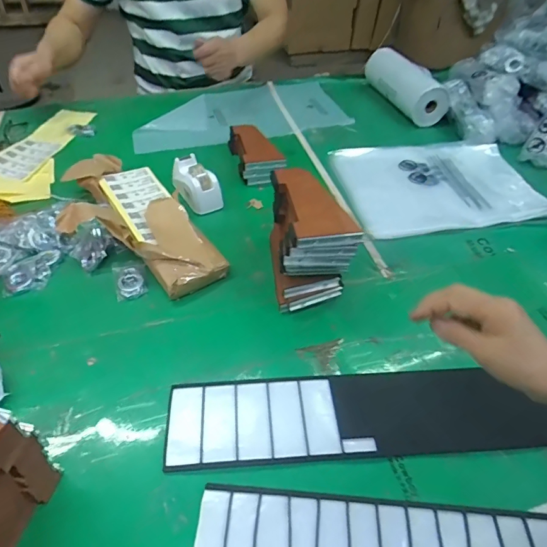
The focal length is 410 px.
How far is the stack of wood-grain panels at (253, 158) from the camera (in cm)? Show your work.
Opposite edges: (230, 127), (273, 170)
Physical span ~ 12.0 cm
Span in pixels = sqrt((273 - 230)**2 + (170 - 127)**2) = 61 px
Depth = focal length * physical span / span in pixels = 410 * 12.0 / 61 = 80.7 cm
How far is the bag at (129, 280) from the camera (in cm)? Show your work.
Opposite edges: (127, 261), (134, 298)
Physical span ~ 5.5 cm
Span in pixels = sqrt((134 - 127)**2 + (298 - 261)**2) = 38 px
Depth = focal length * physical span / span in pixels = 410 * 5.5 / 38 = 59.3 cm
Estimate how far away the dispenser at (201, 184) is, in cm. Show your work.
Opposite edges: (176, 157), (217, 210)
Physical span ~ 12.0 cm
Span in pixels = sqrt((217 - 176)**2 + (210 - 157)**2) = 67 px
Depth = focal length * physical span / span in pixels = 410 * 12.0 / 67 = 73.4 cm
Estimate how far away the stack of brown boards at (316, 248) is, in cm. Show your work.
Opposite edges: (297, 167), (297, 310)
Physical span ~ 19.8 cm
Span in pixels = 310 - 167 = 143 px
Depth = focal length * physical span / span in pixels = 410 * 19.8 / 143 = 56.8 cm
